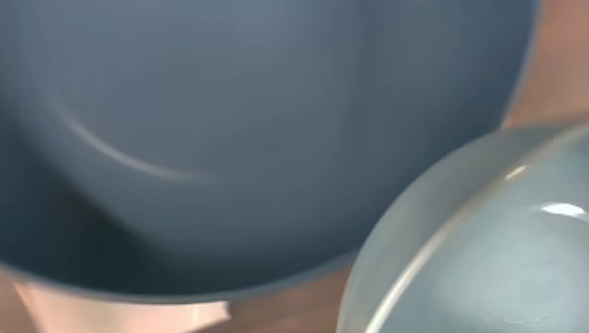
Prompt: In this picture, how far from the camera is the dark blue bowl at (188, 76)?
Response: 0.209 m

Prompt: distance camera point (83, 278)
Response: 0.152 m

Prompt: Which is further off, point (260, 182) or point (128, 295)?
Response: point (260, 182)

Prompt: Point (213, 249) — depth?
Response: 0.188 m

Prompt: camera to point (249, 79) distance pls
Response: 0.210 m

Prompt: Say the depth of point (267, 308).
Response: 0.228 m

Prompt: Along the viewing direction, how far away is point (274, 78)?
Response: 0.211 m

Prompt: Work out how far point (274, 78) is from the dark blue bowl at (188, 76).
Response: 0.031 m

